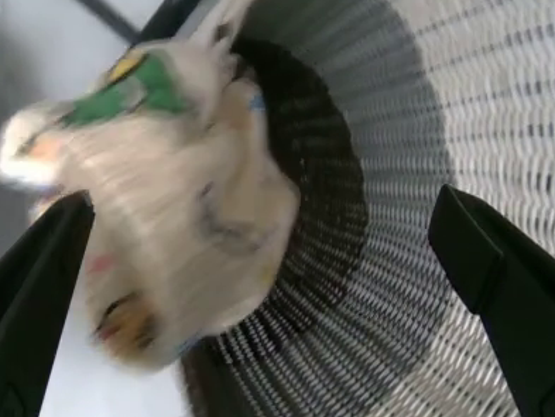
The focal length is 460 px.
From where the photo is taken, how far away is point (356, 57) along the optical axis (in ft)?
1.601

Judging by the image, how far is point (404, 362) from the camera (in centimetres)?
50.2

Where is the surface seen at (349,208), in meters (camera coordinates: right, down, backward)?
(0.091, 0.000, -0.616)

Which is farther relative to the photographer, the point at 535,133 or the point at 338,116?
the point at 338,116

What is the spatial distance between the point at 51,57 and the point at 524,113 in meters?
0.527

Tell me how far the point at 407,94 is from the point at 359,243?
22.0 centimetres

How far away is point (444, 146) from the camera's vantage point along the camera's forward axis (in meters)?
0.458

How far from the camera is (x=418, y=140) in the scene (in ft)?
1.589

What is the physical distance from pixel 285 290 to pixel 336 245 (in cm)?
9.4

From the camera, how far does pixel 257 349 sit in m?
0.601

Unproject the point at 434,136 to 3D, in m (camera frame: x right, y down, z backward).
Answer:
(0.149, -0.070, -0.464)

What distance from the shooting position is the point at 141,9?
59.0cm

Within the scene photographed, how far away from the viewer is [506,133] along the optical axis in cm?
39.5

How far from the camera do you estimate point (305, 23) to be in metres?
0.487

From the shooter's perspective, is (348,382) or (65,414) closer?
(348,382)

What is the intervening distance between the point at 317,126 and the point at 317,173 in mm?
64

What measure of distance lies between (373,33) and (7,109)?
0.450 metres

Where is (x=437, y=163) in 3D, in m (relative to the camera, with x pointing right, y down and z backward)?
(0.156, -0.045, -0.476)

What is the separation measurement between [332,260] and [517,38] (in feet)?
1.182

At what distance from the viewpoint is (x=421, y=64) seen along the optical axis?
1.421 ft

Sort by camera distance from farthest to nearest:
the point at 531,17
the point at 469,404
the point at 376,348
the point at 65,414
1. the point at 65,414
2. the point at 376,348
3. the point at 469,404
4. the point at 531,17

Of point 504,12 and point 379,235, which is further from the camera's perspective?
point 379,235

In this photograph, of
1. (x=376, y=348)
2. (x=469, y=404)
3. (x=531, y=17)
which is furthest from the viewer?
(x=376, y=348)
